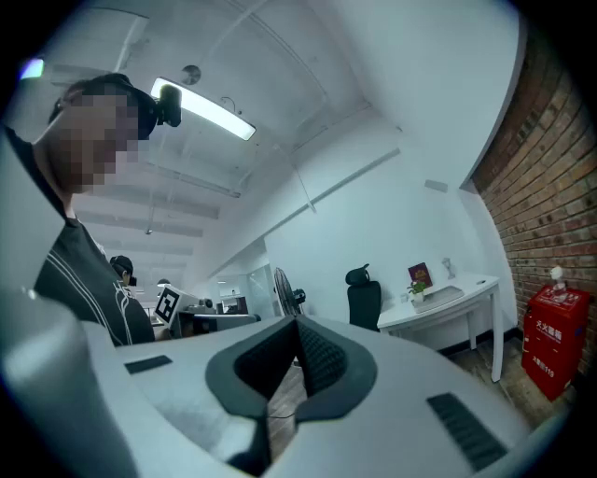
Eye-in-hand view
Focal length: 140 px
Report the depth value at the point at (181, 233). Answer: The depth is 322.1 cm.
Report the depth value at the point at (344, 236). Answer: The depth is 148.6 cm.
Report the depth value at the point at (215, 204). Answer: The depth is 314.1 cm.
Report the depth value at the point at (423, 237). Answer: The depth is 102.4 cm.
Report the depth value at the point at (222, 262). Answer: The depth is 298.2 cm.
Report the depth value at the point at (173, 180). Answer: The depth is 203.3 cm.
